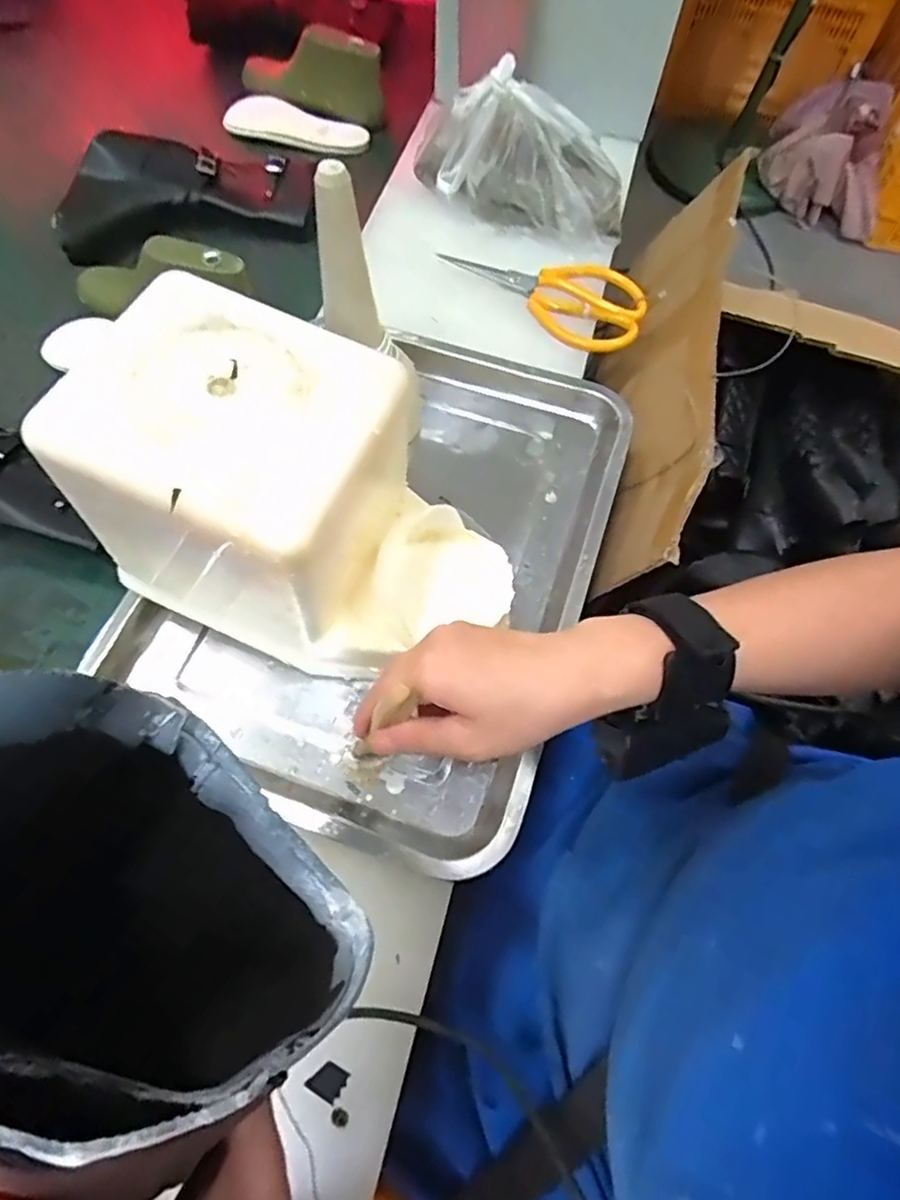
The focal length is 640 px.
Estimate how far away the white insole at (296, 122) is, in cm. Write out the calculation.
Endpoints: (226, 110), (369, 141)
Physical span: about 17.0 cm
Apparent span = sqrt((369 - 226)^2 + (141 - 110)^2) = 146 px
Distance = focal length * physical span / apparent span = 640 * 17.0 / 146 = 74.5 cm
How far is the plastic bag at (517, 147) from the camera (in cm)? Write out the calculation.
Endpoints: (461, 89), (616, 237)
Physical span: about 19.8 cm
Apparent span = sqrt((616 - 461)^2 + (237 - 89)^2) = 214 px
Distance = focal length * physical span / apparent span = 640 * 19.8 / 214 = 59.2 cm
